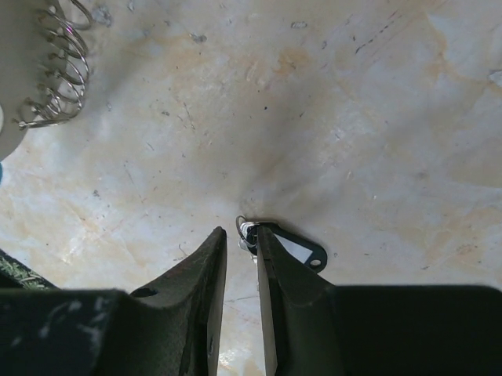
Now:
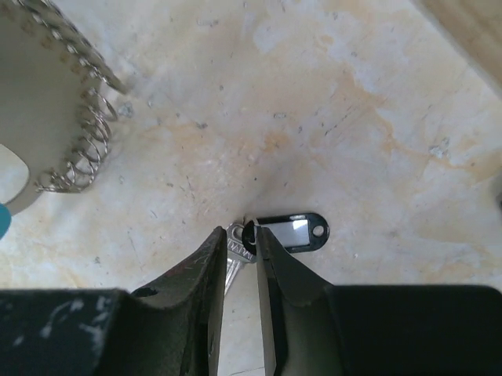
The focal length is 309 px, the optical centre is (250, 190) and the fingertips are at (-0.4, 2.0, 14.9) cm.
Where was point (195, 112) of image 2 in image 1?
[190, 19]
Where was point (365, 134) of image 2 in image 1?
[408, 52]
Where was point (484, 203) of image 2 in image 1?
out of view
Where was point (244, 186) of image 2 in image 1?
[252, 117]
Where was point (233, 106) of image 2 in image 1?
[238, 12]
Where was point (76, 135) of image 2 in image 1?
[44, 53]
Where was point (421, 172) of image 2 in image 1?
[471, 104]
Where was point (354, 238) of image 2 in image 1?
[376, 178]
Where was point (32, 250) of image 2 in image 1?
[27, 181]
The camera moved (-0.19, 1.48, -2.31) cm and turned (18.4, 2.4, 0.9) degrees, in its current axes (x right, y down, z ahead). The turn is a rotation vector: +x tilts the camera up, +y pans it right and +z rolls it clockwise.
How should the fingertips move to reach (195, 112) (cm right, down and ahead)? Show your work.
Match in image 1: (190, 19)
Lens distortion: small
Corrected for the turn = (190, 19) rotated by (-18.4, -2.4, -0.9) degrees = (182, 132)
Disparity in y = 132 - 112 = 20 px
Pixels from centre = 132 - 190 = -58 px
Depth = (focal length × move down - pixels from centre × move ahead) / disparity = (309 × 1.48 - (-58) × (-2.31)) / 20 = (457.32 - 133.98) / 20 = 323.34 / 20 = 16.2 cm
Right of the camera = (x - centre x) × depth / focal length = (195 - 250) × 16.2 / 309 = -2.9 cm
Down from the camera = (y - centre y) × depth / focal length = (112 - 190) × 16.2 / 309 = -4.1 cm
From the fingertips = (right, down, depth) - fingertips = (-2.9, -4.1, 16.2) - (-0.4, 2.0, 14.9) = (-2.5, -6.1, 1.3) cm
Would the fingertips close on that exact spot? no
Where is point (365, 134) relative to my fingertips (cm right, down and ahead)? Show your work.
Match in image 1: (408, 52)
Lens distortion: small
Corrected for the turn = (408, 52) rotated by (-18.4, -2.4, -0.9) degrees = (379, 159)
Disparity in y = 159 - 134 = 25 px
Pixels from centre = 159 - 190 = -31 px
Depth = (focal length × move down - pixels from centre × move ahead) / disparity = (309 × 1.48 - (-31) × (-2.31)) / 25 = (457.32 - 71.61) / 25 = 385.71 / 25 = 15.4 cm
Right of the camera = (x - centre x) × depth / focal length = (365 - 250) × 15.4 / 309 = 5.7 cm
Down from the camera = (y - centre y) × depth / focal length = (134 - 190) × 15.4 / 309 = -2.8 cm
From the fingertips = (right, down, depth) - fingertips = (5.7, -2.8, 15.4) - (-0.4, 2.0, 14.9) = (6.1, -4.8, 0.5) cm
Would the fingertips close on that exact spot? no
